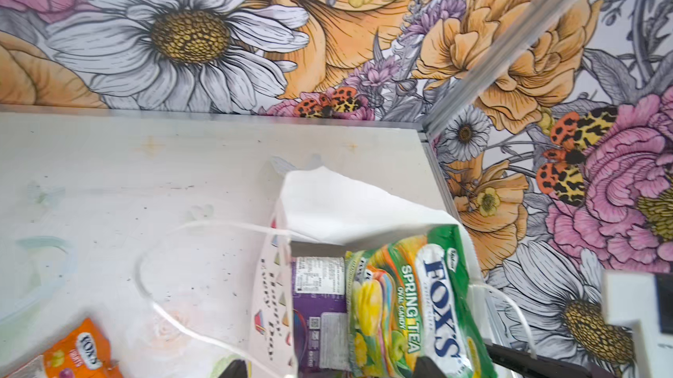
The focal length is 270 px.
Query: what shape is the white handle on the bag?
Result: it's a thin, curved loop.
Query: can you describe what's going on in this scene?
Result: an open white paper bag sits on a pale tabletop, holding a green and yellow bag of fox's spring tea candy and a purple package. an orange fox's packet lies off to the left. the walls behind are covered in a bold pattern of big flowers and spotted orange butterflies.
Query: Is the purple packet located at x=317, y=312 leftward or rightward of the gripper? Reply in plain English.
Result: Left for the purple packet located at x=317, y=312.
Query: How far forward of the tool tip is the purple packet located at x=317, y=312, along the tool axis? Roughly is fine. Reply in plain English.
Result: 16 centimeters.
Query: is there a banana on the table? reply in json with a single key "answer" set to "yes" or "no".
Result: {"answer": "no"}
